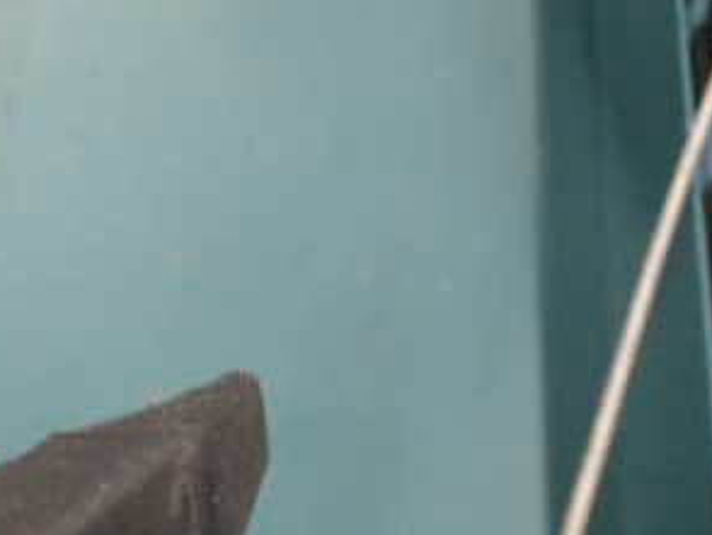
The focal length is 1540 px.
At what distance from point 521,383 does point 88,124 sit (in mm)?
94

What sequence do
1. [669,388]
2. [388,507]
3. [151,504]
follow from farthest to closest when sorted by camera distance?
[669,388] > [388,507] > [151,504]

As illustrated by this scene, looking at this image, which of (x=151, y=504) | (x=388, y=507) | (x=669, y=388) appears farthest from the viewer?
(x=669, y=388)

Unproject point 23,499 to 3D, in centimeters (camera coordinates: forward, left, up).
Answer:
(11.9, 2.5, -1.8)

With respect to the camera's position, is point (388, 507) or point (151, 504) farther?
point (388, 507)

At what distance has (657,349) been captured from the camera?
0.945 feet

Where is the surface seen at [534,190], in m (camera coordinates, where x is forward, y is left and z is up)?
(0.304, -0.035, 0.015)

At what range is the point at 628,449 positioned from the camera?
10.84 inches

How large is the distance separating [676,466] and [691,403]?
0.046 feet

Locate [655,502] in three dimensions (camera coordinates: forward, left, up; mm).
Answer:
(270, -53, -42)

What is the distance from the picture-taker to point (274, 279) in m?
0.283

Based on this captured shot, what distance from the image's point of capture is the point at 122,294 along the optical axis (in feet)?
0.906

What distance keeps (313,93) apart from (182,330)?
0.061m

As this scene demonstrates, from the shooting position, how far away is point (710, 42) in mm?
295

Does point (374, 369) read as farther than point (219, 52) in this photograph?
No

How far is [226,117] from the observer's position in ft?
0.987

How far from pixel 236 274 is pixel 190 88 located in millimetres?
43

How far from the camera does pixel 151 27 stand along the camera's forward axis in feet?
1.015

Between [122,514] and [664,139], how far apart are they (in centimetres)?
21.8

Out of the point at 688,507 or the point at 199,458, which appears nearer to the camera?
the point at 199,458

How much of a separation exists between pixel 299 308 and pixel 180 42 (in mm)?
63

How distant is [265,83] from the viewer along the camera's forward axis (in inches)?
12.10

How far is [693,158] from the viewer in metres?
0.270
